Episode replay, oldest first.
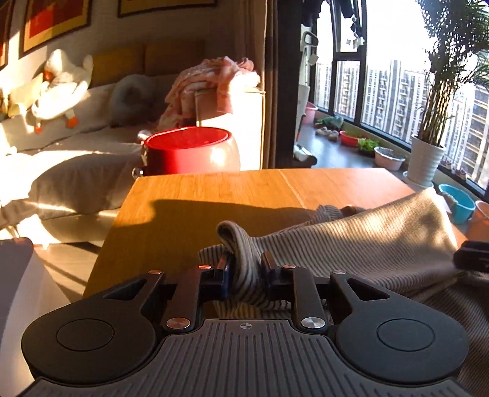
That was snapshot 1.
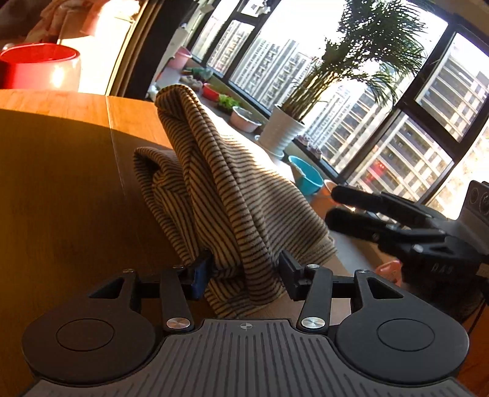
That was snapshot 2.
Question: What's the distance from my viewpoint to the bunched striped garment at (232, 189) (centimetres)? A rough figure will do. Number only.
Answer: 14

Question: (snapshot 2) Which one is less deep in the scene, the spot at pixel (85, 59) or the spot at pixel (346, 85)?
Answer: spot at pixel (85, 59)

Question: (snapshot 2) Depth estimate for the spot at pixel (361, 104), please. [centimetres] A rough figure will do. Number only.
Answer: 169

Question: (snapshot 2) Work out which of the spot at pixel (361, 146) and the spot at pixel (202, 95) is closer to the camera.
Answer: spot at pixel (361, 146)

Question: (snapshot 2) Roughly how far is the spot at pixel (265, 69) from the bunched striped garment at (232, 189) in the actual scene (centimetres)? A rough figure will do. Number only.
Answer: 273

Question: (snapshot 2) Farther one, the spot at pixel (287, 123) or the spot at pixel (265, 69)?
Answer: spot at pixel (265, 69)

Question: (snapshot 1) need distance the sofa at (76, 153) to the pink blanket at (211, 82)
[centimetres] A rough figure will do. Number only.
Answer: 64

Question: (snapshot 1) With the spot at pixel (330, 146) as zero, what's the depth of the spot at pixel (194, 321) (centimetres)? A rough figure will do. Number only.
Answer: -230

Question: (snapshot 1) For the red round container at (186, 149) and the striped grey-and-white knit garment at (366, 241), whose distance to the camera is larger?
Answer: red round container

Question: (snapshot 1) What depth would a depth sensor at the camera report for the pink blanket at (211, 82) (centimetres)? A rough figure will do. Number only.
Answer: 69

